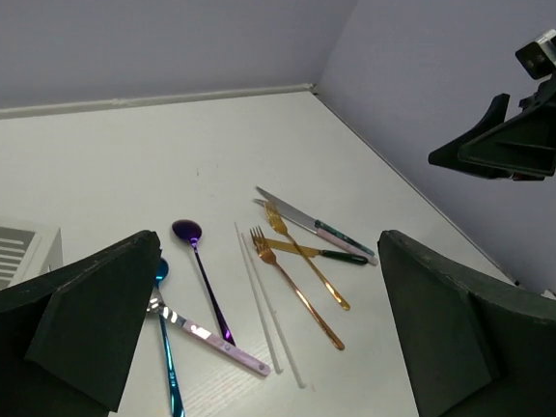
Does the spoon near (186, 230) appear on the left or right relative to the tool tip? Left, I think.
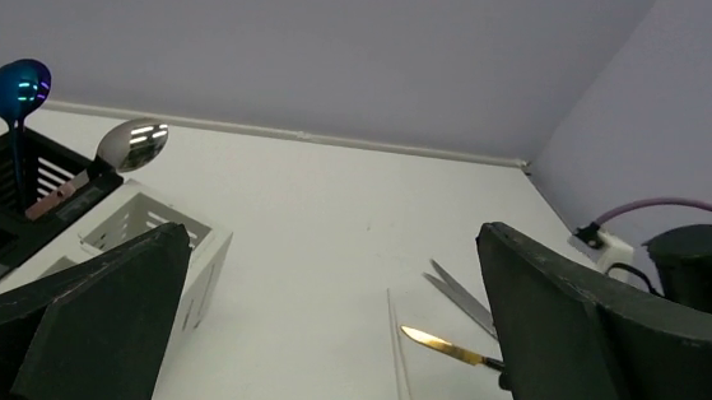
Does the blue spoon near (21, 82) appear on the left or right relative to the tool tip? Left, I think.
